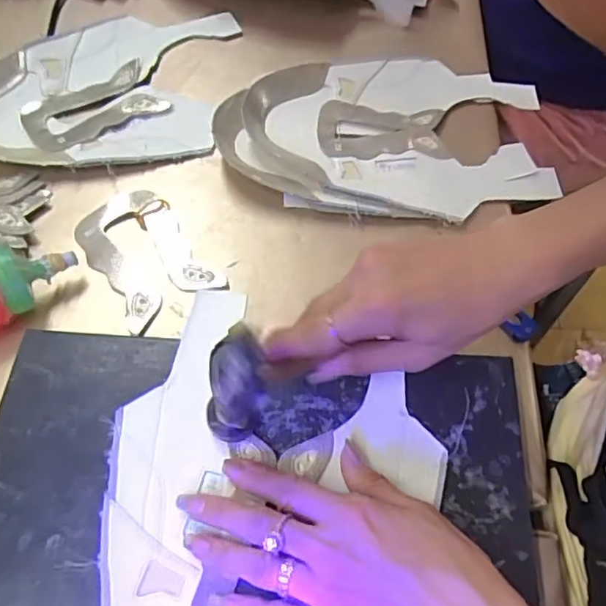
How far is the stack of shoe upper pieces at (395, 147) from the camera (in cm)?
49.3
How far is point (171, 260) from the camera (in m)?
0.421
